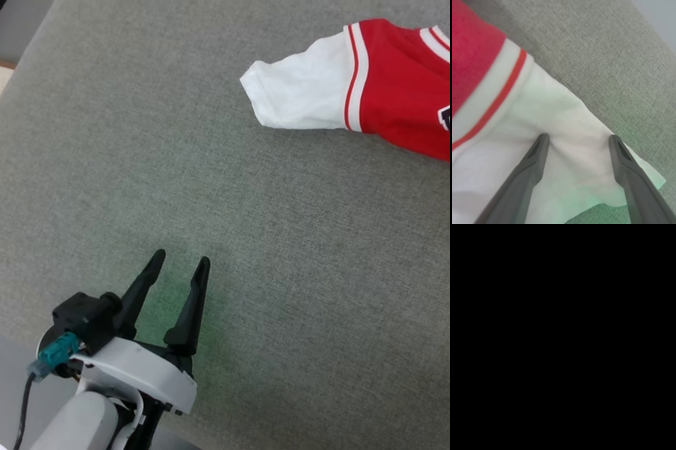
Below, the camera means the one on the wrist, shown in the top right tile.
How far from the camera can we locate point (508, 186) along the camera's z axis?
0.069 m

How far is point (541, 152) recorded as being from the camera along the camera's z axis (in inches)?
3.42

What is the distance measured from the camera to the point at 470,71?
0.282ft

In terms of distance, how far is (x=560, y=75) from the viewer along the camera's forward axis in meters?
0.116

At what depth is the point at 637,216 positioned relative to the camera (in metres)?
0.057

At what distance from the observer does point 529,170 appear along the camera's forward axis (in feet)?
0.255

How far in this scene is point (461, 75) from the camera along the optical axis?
0.279 feet

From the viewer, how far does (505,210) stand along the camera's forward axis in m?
0.061
